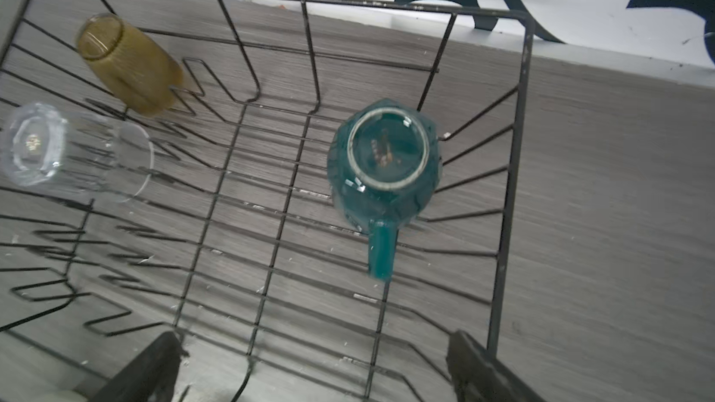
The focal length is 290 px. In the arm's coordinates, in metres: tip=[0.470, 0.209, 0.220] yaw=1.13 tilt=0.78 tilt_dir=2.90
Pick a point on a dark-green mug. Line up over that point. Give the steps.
Dark-green mug: pixel (383, 153)
Where the gripper would land: (351, 296)
Offset right in the image ≈ 0.032 m
Offset up in the image ≈ 0.085 m
Image right, in the arm's axes = (cos(yaw), sin(yaw)) = (cos(1.13), sin(1.13)) = (0.427, 0.904)
Image up, in the arm's axes = (-sin(yaw), cos(yaw)) = (-0.904, 0.427)
Move = offset right · image right + offset up · image up = 0.032 · (0.427, 0.904) + 0.085 · (-0.904, 0.427) = (-0.063, 0.065) m
New position = tip + move = (0.470, 0.209) + (-0.063, 0.065) = (0.407, 0.274) m
Distance to move = √((-0.063)² + 0.065²) = 0.091 m
Lined up before moving (within 0.02 m)? 0.091 ≥ 0.02, so no
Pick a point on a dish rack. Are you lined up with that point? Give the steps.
Dish rack: pixel (183, 262)
Where the gripper would land: (351, 296)
Offset right in the image ≈ -0.179 m
Offset up in the image ≈ 0.033 m
Image right, in the arm's axes = (cos(yaw), sin(yaw)) = (cos(1.13), sin(1.13)) = (0.427, 0.904)
Image up, in the arm's axes = (-sin(yaw), cos(yaw)) = (-0.904, 0.427)
Move = offset right · image right + offset up · image up = -0.179 · (0.427, 0.904) + 0.033 · (-0.904, 0.427) = (-0.106, -0.148) m
New position = tip + move = (0.470, 0.209) + (-0.106, -0.148) = (0.364, 0.061) m
Distance to move = √((-0.106)² + (-0.148)²) = 0.182 m
Lined up (within 0.02 m)? 0.182 ≥ 0.02, so no
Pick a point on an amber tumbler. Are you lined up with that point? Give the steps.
Amber tumbler: pixel (134, 67)
Where the gripper would land: (351, 296)
Offset right in the image ≈ -0.197 m
Offset up in the image ≈ 0.204 m
Image right, in the arm's axes = (cos(yaw), sin(yaw)) = (cos(1.13), sin(1.13)) = (0.427, 0.904)
Image up, in the arm's axes = (-sin(yaw), cos(yaw)) = (-0.904, 0.427)
Move = offset right · image right + offset up · image up = -0.197 · (0.427, 0.904) + 0.204 · (-0.904, 0.427) = (-0.269, -0.091) m
New position = tip + move = (0.470, 0.209) + (-0.269, -0.091) = (0.201, 0.118) m
Distance to move = √((-0.269)² + (-0.091)²) = 0.284 m
Lined up (within 0.02 m)? 0.284 ≥ 0.02, so no
